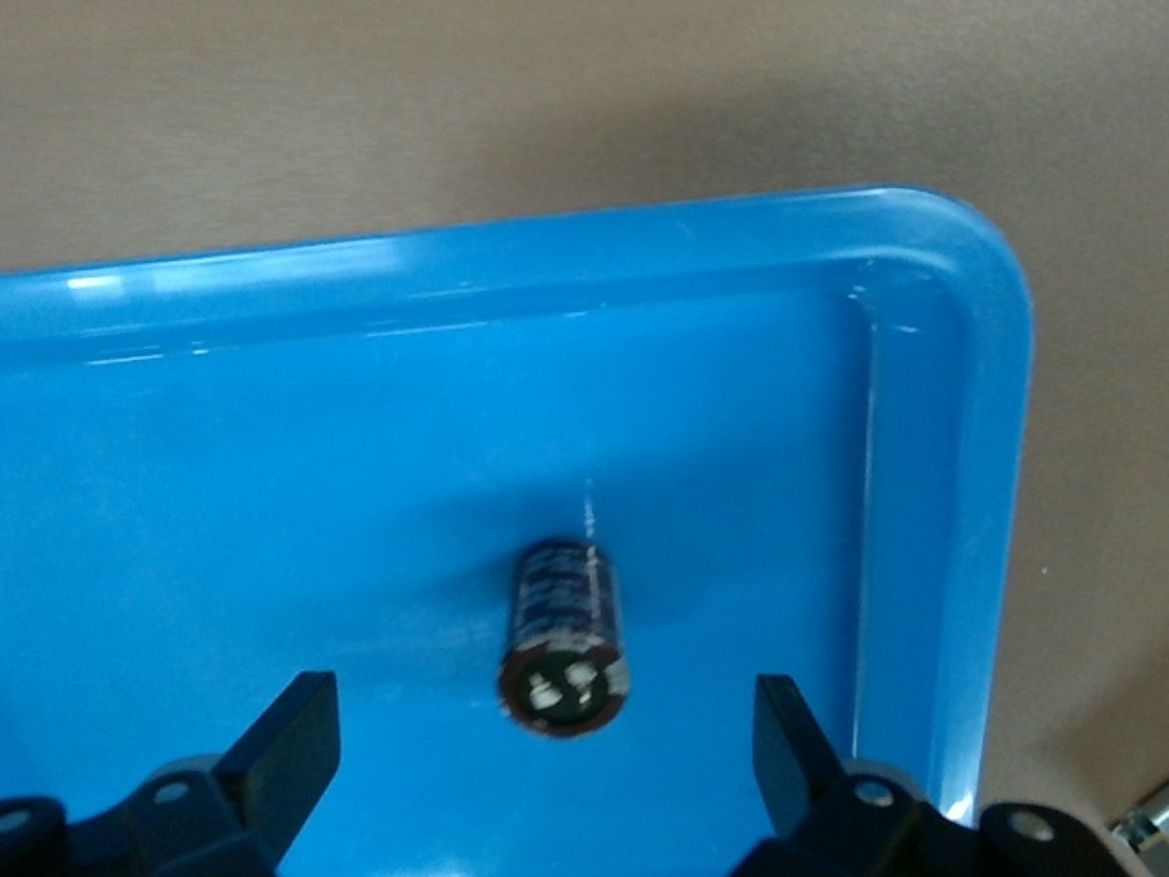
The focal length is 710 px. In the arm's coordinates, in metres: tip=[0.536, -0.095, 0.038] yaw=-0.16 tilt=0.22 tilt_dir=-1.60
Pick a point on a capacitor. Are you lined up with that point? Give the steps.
Capacitor: pixel (565, 640)
Where the gripper would land: (545, 714)
Gap right in the image ≈ 0.005 m
Gap up in the image ≈ 0.021 m
Image right, in the arm's axes = (cos(yaw), sin(yaw)) = (cos(-0.16), sin(-0.16)) = (0.987, -0.159)
Image up, in the arm's axes = (-sin(yaw), cos(yaw)) = (0.159, 0.987)
Move = gap right × image right + gap up × image up = 0.005 × (0.987, -0.159) + 0.021 × (0.159, 0.987) = (0.008, 0.020) m
Target = tip + move = (0.536, -0.095) + (0.008, 0.020) = (0.544, -0.075) m
Length of the move = √(0.008² + 0.020²) = 0.022 m
Lined up (within 0.02 m)? 0.022 ≥ 0.02, so no
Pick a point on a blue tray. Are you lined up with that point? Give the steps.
Blue tray: pixel (274, 457)
Where the gripper would land: (545, 714)
Gap right in the image ≈ -0.071 m
Gap up in the image ≈ 0.051 m
Image right, in the arm's axes = (cos(yaw), sin(yaw)) = (cos(-0.16), sin(-0.16)) = (0.987, -0.159)
Image up, in the arm's axes = (-sin(yaw), cos(yaw)) = (0.159, 0.987)
Move = gap right × image right + gap up × image up = -0.071 × (0.987, -0.159) + 0.051 × (0.159, 0.987) = (-0.062, 0.062) m
Target = tip + move = (0.536, -0.095) + (-0.062, 0.062) = (0.474, -0.033) m
Length of the move = √((-0.062)² + 0.062²) = 0.088 m
Lined up (within 0.02 m)? 0.088 ≥ 0.02, so no
